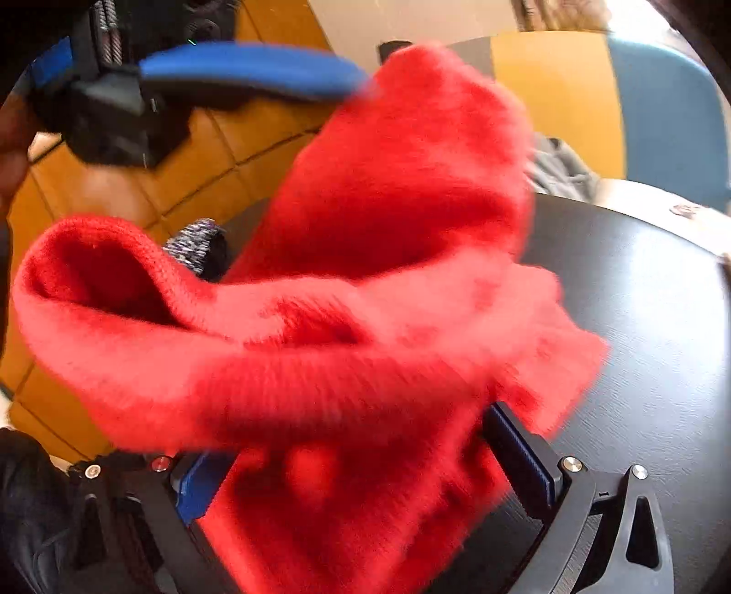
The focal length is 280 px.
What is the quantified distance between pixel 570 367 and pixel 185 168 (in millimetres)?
1269

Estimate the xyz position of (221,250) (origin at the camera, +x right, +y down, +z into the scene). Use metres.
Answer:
(-0.291, -0.140, 0.507)

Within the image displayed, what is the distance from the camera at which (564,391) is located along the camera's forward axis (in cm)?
11.7

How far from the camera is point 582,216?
22.6 centimetres

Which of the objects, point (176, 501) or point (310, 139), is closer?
point (176, 501)

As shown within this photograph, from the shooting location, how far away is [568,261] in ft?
0.622

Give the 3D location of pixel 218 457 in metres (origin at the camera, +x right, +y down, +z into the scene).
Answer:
(-0.052, 0.049, 0.080)

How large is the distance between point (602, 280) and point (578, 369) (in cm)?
9.6

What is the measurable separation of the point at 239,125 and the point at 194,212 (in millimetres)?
422

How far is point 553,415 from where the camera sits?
0.109m

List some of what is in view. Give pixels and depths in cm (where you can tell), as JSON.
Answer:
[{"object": "tiled floor", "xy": [219, 151], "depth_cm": 90.4}, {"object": "dark round tabletop", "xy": [649, 329]}, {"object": "red sweater", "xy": [347, 293]}]

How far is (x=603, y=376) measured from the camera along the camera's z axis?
0.117m

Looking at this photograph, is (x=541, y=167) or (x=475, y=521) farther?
(x=541, y=167)

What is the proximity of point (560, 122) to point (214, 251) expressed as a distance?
94.0 centimetres

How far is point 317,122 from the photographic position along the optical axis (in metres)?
1.137

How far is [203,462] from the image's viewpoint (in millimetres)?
71

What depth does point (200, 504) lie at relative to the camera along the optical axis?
6.3 centimetres

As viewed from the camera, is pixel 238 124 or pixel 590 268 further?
pixel 238 124
